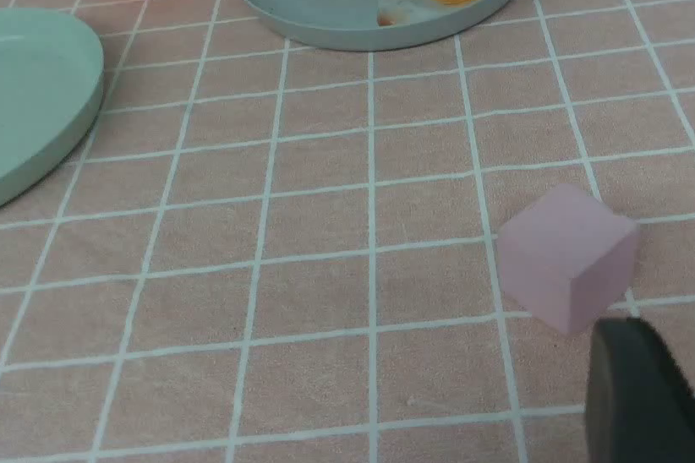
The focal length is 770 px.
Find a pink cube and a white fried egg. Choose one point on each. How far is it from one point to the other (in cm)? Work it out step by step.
Pink cube: at (565, 242), depth ≈ 25.7 cm
White fried egg: at (414, 0), depth ≈ 44.0 cm
Offset across the image ≈ 13.5 cm
Depth offset = 44.0 − 25.7 = 18.3 cm
Straight-line distance = √(offset across the image² + depth offset²) = √(13.5² + 18.3²) = 22.7 cm
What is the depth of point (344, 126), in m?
0.375
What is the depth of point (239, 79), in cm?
41.5
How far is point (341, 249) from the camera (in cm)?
31.5
